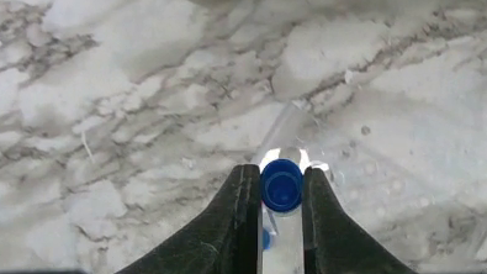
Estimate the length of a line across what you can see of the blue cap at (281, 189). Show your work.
Actual size: about 1.4 cm
Endpoints: (281, 159), (281, 212)
Apparent size = 212 - 159 = 53 px
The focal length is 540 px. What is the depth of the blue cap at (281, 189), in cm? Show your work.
Distance = focal length * actual size / apparent size = 540 * 1.4 / 53 = 14.3 cm
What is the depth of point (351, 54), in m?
0.348
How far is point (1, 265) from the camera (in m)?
0.380
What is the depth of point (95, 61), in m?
0.392
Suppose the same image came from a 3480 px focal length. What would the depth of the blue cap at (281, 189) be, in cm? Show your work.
Distance = focal length * actual size / apparent size = 3480 * 1.4 / 53 = 91.9 cm
